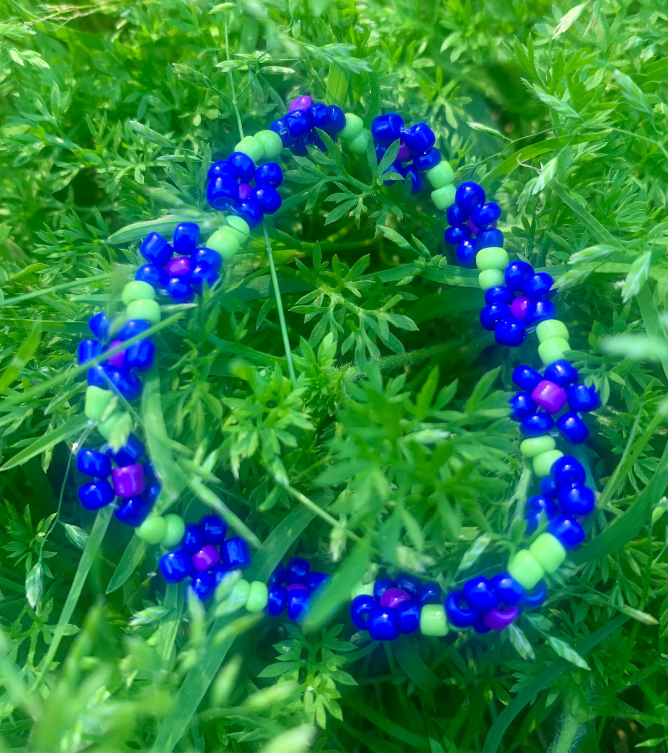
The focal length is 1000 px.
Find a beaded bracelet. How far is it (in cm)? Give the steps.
Pixel: (499, 314)
Opposite edges: (148, 235), (559, 562)
Span in pixels = √((559 − 148)² + (562 − 235)²) = 525 px
Real span ≈ 7.3 cm
Distance = focal length × real span / span in pixels = 1000 × 7.3 / 525 = 13.9 cm
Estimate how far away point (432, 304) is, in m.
0.158
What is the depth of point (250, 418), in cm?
13.3
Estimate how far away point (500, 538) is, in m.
0.134
